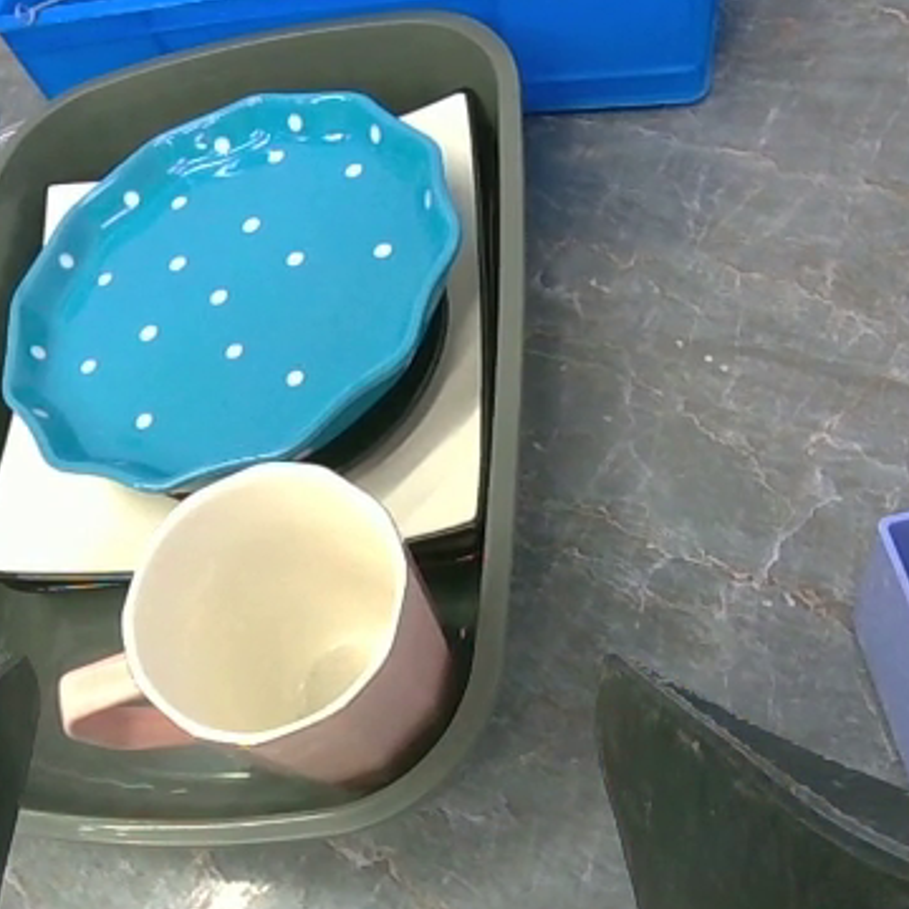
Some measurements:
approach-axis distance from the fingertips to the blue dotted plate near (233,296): 0.259 metres
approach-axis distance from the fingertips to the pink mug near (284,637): 0.121 metres
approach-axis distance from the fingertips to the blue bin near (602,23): 0.345 metres
